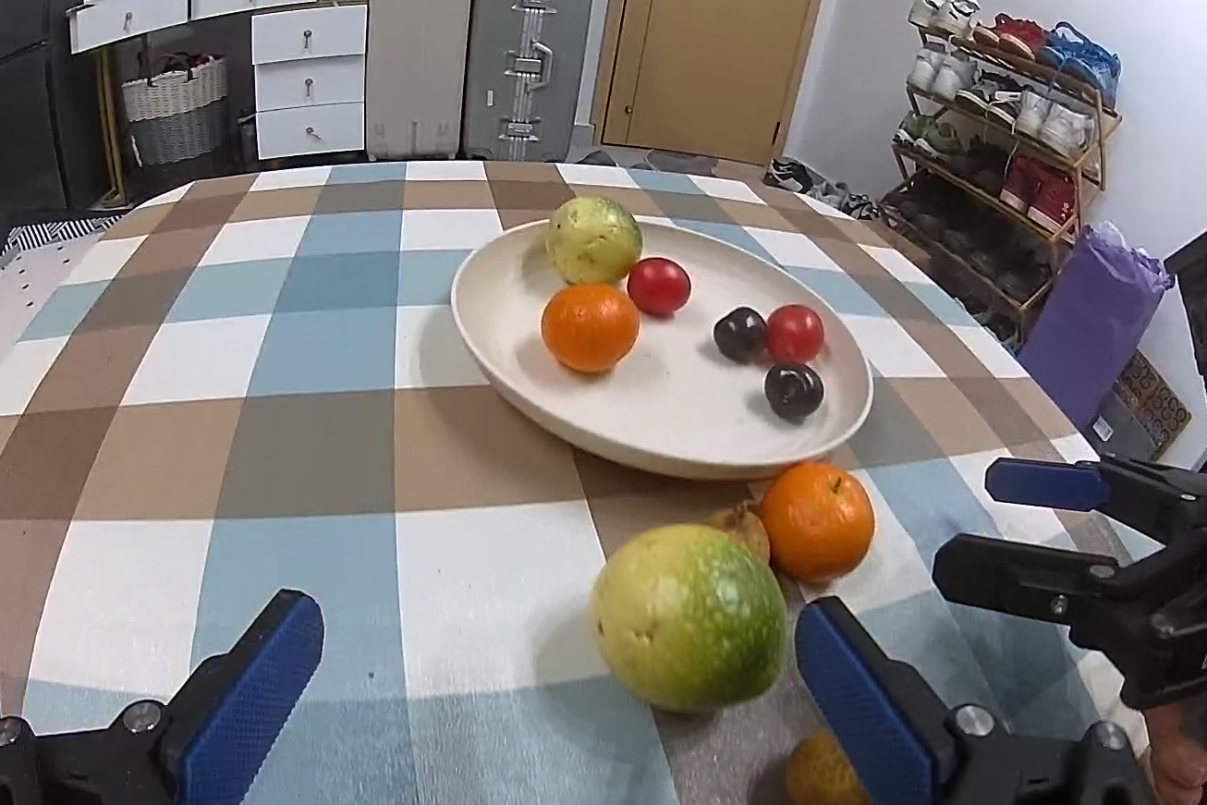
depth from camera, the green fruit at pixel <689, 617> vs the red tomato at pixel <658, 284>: closer
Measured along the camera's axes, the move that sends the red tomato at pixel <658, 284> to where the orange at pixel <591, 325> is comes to 3.6 centimeters left, 3.1 centimeters down and 4.9 centimeters back.
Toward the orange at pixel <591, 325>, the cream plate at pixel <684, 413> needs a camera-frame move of 3.9 centimeters left, 3.4 centimeters up and 1.2 centimeters back.
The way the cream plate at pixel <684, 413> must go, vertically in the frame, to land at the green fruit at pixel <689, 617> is down.
